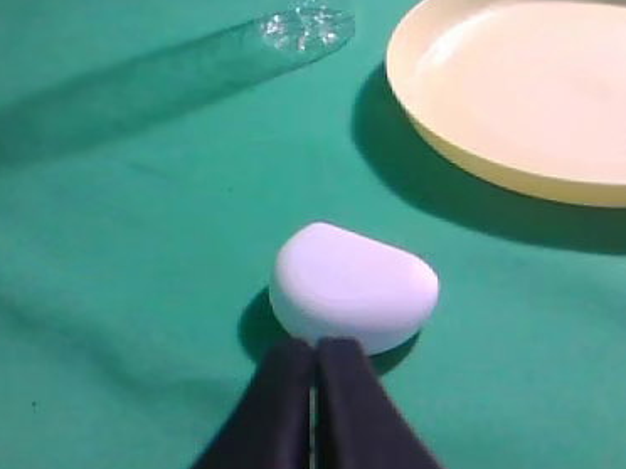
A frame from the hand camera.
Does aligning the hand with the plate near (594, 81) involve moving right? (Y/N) Y.
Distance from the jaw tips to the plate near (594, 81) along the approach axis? 27.1 cm.
